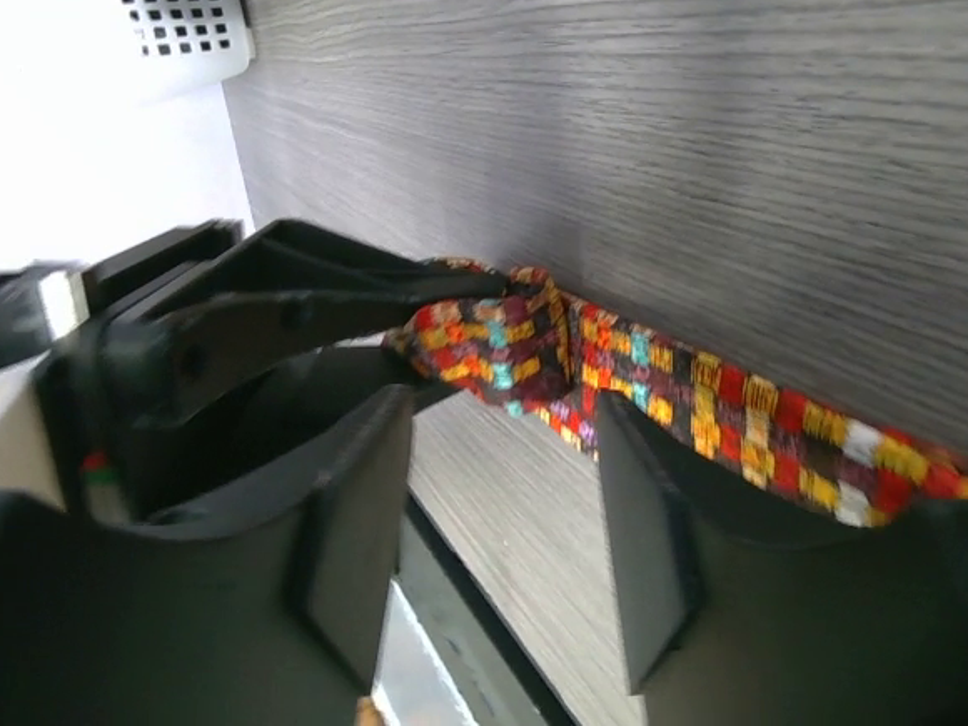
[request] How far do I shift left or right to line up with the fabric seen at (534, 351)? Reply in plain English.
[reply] From here, 0.009 m to the right.
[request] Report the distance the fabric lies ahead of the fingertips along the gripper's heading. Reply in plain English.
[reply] About 0.030 m.
